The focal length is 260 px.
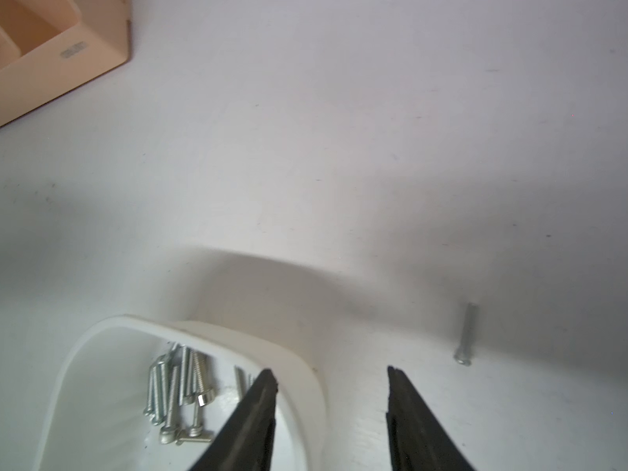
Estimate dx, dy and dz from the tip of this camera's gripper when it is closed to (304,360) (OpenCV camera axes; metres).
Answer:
(-0.010, 0.029, 0.085)

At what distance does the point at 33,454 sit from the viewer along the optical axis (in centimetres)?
24.3

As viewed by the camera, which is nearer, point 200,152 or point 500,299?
point 500,299

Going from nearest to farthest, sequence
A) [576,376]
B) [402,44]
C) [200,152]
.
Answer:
[576,376]
[402,44]
[200,152]

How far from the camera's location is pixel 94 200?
267 mm

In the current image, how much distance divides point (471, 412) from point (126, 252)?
28.7cm

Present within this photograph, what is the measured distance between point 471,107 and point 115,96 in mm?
336

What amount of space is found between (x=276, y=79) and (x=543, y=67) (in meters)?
0.19

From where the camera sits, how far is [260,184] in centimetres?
21.2

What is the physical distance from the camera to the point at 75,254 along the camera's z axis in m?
0.26

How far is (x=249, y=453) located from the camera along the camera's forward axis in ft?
0.25

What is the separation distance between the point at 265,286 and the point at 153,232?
4.69 inches

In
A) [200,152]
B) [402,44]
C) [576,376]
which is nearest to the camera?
[576,376]

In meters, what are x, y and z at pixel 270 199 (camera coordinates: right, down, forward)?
(-0.033, -0.026, 0.207)

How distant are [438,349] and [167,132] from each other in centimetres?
27.8

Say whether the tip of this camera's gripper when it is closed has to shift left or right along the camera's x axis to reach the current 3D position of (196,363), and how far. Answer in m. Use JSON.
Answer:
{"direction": "left", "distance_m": 0.091}

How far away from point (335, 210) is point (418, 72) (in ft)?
0.36

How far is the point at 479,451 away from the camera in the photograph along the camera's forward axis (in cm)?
14.4

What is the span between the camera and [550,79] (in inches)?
6.36

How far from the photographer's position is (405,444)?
0.234ft

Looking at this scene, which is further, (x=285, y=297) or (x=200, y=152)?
(x=200, y=152)

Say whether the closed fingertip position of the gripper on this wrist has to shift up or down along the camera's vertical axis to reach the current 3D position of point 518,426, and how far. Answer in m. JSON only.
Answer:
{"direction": "down", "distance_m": 0.047}

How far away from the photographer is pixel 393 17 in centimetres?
20.2

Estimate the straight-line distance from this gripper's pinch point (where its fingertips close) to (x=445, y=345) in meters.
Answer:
0.10

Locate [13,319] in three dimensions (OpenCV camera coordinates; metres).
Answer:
(-0.302, 0.079, 0.277)

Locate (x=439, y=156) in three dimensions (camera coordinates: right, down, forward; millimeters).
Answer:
(84, -49, 174)

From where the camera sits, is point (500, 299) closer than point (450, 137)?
Yes
